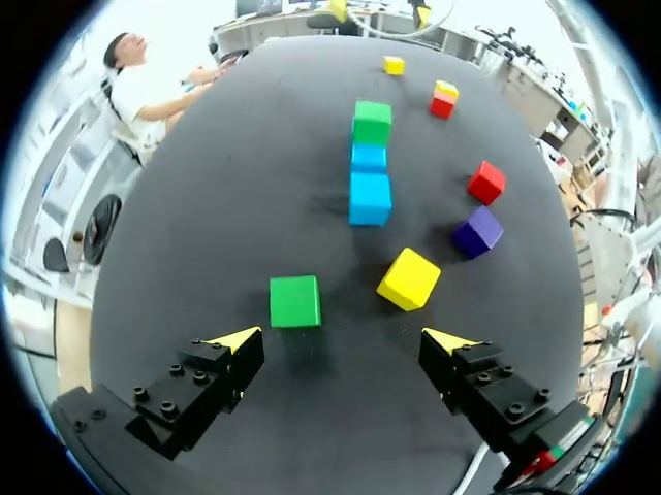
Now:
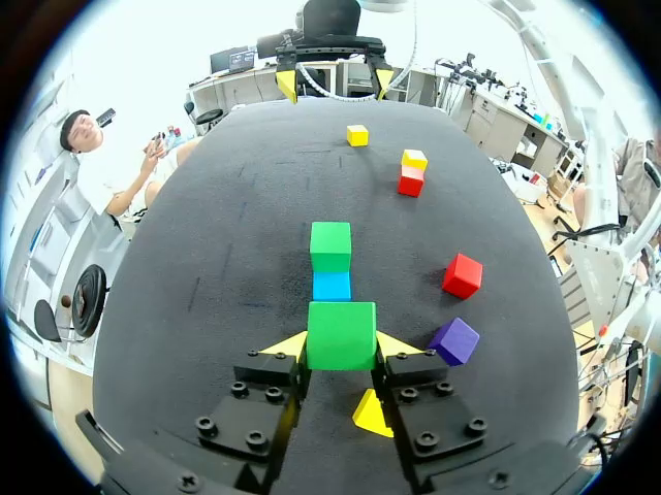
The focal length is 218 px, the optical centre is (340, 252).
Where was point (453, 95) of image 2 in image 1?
[490, 62]
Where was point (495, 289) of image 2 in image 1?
[514, 208]
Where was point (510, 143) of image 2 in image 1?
[542, 120]
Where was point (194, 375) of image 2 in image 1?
[210, 244]
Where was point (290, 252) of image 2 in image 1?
[325, 136]
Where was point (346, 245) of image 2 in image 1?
[387, 118]
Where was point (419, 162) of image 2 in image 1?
[451, 92]
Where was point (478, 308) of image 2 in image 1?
[500, 214]
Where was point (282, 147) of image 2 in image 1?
[320, 67]
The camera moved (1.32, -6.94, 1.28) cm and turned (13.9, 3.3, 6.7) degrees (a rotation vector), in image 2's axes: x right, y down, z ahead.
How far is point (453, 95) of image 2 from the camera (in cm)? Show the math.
Match in image 1: (490, 62)
Lens distortion: too large to triangulate
Estimated depth ≈ 163.0 cm
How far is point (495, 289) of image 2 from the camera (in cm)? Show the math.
Match in image 1: (514, 208)
Lens distortion: too large to triangulate
Estimated depth ≈ 20.6 cm
